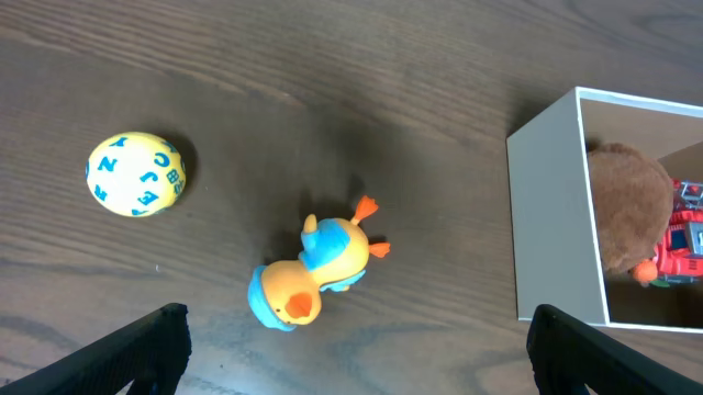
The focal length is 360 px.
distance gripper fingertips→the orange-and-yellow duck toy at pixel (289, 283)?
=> around 6.7 in
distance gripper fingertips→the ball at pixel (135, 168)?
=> around 8.8 in
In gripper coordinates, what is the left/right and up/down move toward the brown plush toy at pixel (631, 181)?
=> right 9.1 in / down 1.8 in
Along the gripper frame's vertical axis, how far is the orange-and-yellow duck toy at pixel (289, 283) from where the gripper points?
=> down 3.8 in
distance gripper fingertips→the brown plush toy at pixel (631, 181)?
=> around 12.1 in
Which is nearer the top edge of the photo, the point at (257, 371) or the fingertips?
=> the fingertips
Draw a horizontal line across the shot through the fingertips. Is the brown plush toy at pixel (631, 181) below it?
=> no
